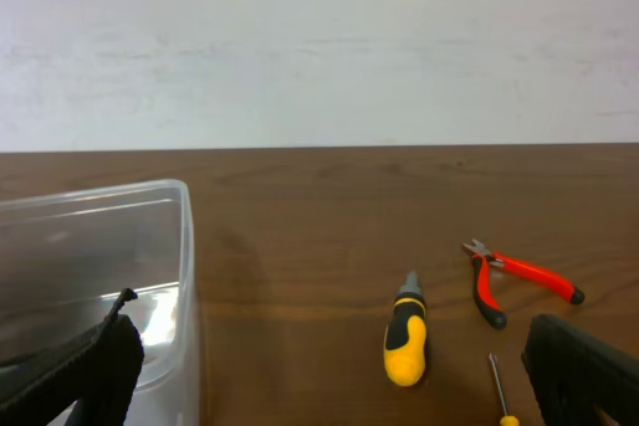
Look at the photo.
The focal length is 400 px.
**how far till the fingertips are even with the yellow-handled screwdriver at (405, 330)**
141 millimeters

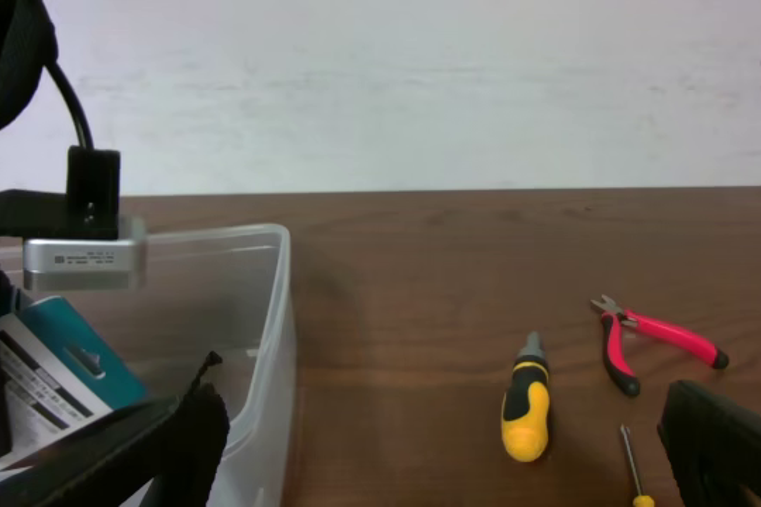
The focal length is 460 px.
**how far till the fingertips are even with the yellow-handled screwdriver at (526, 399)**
140 millimeters

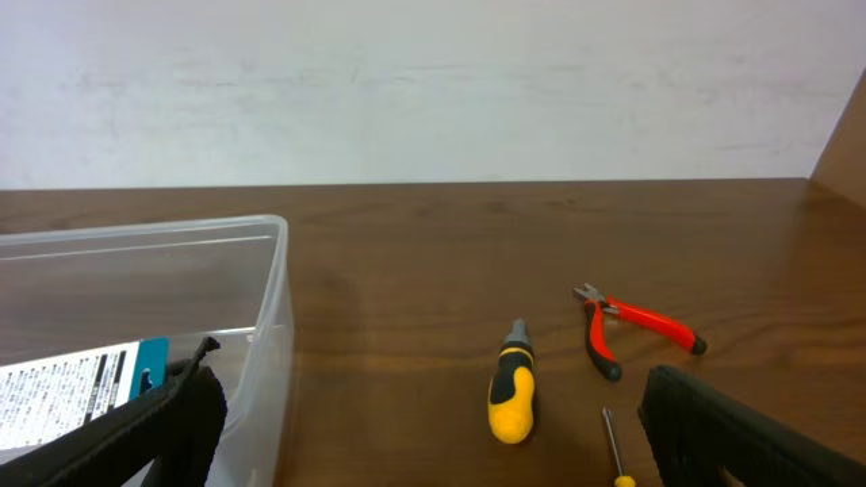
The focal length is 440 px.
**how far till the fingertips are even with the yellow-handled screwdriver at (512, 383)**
140 millimeters

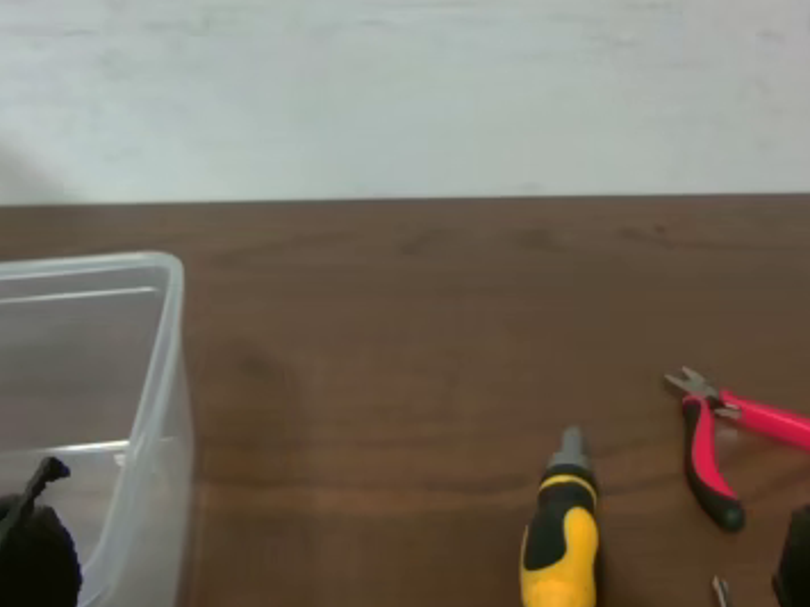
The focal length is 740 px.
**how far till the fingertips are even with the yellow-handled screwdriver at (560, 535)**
141 millimeters

